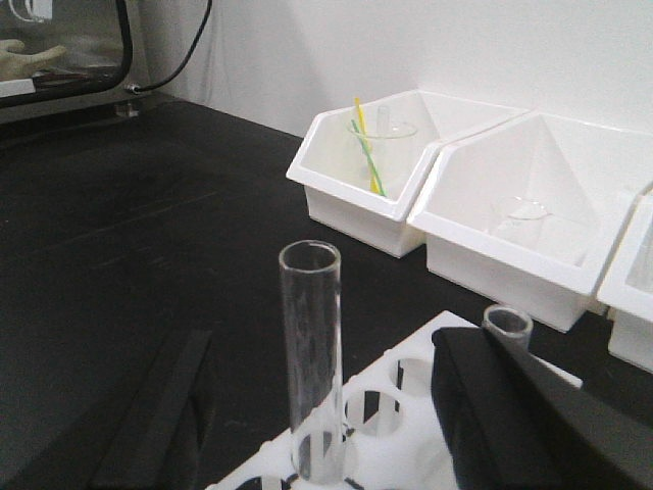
If I'm looking through this camera, how far away is the point at [367, 193]? Reply in plain English. -> Depth: 18.9 inches.
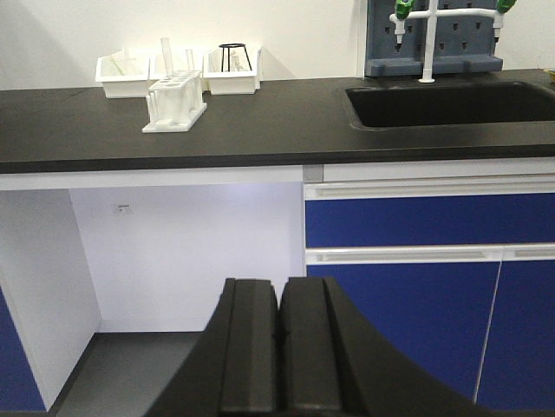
If I'm looking through this camera, how far away is the point at [77, 92]? Reply in plain English. -> Depth: 55.6 inches.
